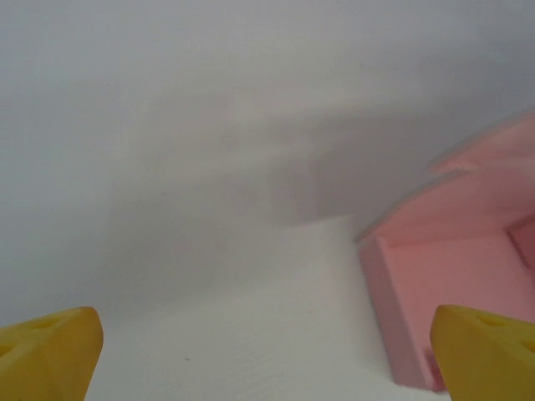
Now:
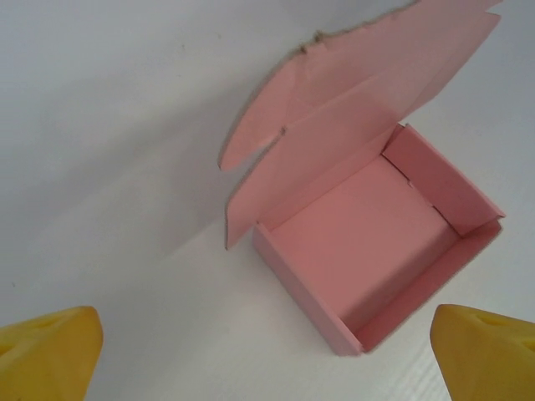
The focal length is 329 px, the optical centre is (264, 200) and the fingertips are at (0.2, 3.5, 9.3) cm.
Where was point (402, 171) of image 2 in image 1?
[523, 255]
